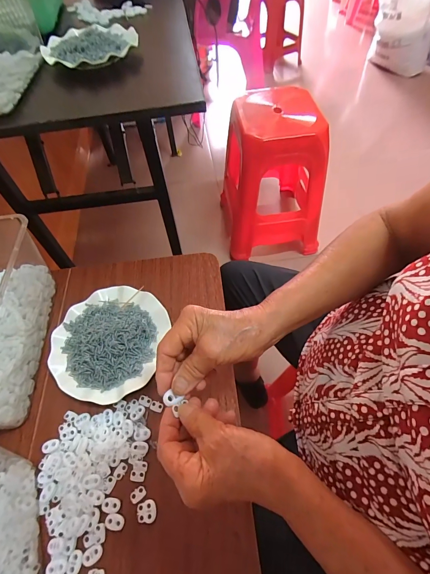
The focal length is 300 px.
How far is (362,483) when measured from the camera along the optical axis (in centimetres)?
25.7

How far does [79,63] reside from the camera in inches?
21.26

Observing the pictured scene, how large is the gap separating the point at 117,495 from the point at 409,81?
109.89 inches

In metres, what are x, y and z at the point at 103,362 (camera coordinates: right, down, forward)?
(-0.162, 0.110, 0.431)

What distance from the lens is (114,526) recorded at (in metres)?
0.350

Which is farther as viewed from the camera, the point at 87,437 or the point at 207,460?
the point at 87,437

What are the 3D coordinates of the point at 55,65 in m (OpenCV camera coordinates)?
(-0.296, -0.409, 0.551)

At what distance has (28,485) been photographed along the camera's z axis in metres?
0.373

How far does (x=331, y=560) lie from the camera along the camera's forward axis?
210 mm

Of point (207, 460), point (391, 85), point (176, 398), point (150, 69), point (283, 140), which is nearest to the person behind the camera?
point (207, 460)

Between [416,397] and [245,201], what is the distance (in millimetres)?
902

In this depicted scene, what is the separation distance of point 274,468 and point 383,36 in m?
2.564

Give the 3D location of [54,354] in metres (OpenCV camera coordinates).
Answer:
(-0.248, 0.104, 0.461)

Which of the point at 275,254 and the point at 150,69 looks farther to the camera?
the point at 275,254

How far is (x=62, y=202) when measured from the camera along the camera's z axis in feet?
2.448

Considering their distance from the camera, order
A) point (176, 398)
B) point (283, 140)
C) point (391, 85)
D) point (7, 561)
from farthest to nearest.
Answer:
point (391, 85)
point (283, 140)
point (7, 561)
point (176, 398)

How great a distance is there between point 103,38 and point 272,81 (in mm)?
2034

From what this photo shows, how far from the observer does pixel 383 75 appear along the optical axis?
208.1 centimetres

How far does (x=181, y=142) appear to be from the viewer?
5.381 ft

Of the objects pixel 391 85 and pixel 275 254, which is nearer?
pixel 275 254

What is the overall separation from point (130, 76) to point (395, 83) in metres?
2.303

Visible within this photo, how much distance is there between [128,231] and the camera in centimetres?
171.7

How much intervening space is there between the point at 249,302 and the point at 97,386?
29.9cm
